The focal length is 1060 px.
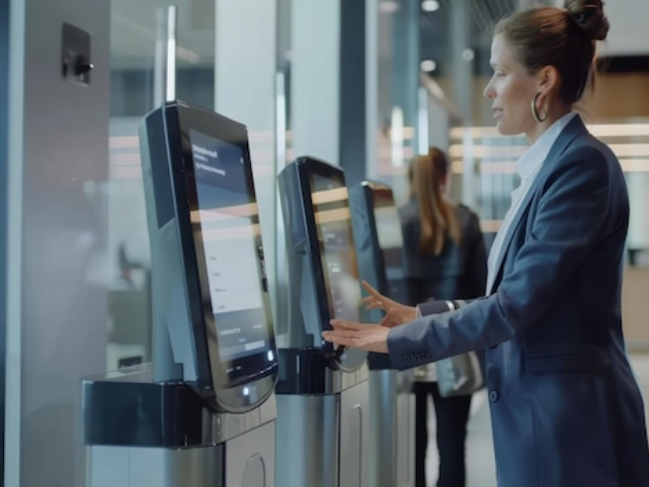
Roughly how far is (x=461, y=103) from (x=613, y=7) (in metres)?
1.61

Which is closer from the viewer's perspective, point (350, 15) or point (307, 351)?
point (307, 351)

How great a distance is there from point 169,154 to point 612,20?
906 cm

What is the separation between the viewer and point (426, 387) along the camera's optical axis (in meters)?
4.66

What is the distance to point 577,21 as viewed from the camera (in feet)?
6.90

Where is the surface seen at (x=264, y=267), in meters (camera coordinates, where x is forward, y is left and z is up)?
(2.14, 0.12, -0.05)

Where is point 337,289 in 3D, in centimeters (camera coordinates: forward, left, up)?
(288, -4, -12)

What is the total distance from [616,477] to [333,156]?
3.22 m

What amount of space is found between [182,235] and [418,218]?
306cm

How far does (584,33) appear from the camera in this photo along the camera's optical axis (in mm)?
2117

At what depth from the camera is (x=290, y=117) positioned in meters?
4.91

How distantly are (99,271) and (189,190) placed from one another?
735 mm

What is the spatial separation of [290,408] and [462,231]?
2.11 metres

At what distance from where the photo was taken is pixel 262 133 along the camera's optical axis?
421cm

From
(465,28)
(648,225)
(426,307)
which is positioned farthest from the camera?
(648,225)

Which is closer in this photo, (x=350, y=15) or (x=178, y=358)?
(x=178, y=358)

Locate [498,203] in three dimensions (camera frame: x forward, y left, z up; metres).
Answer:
(10.95, -1.81, 0.42)

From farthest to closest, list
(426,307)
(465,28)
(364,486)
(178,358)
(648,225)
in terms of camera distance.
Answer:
(648,225) → (465,28) → (364,486) → (426,307) → (178,358)

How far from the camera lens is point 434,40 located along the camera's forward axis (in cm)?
851

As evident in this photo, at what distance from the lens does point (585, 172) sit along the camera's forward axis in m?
1.99

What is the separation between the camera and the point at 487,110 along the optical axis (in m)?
10.6

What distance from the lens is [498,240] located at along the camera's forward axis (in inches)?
84.5

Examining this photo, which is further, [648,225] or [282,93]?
[648,225]
